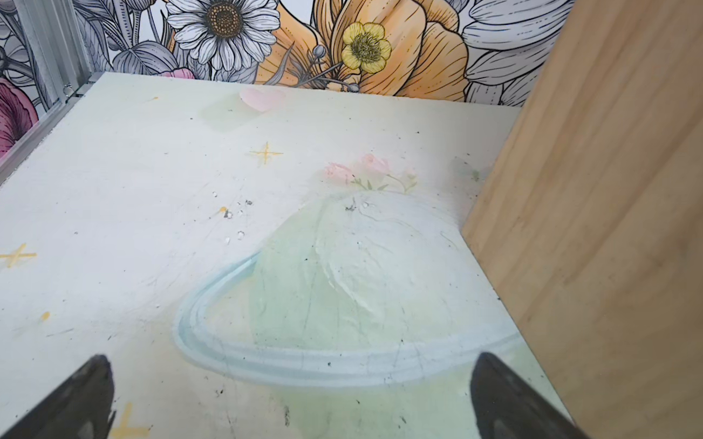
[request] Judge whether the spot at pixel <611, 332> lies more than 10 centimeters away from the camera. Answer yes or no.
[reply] Yes
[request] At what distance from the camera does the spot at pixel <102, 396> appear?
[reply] Around 8.6 centimeters
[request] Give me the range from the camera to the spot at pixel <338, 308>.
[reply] Around 23.8 centimeters
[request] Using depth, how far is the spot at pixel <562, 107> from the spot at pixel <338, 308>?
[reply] Around 16.2 centimeters
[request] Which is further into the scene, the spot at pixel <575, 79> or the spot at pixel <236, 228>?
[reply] The spot at pixel <236, 228>
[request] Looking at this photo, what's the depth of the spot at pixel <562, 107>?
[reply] Around 20.3 centimeters
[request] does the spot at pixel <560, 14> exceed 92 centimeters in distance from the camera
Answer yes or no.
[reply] No
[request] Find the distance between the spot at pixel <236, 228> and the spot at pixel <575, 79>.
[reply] Around 22.0 centimeters
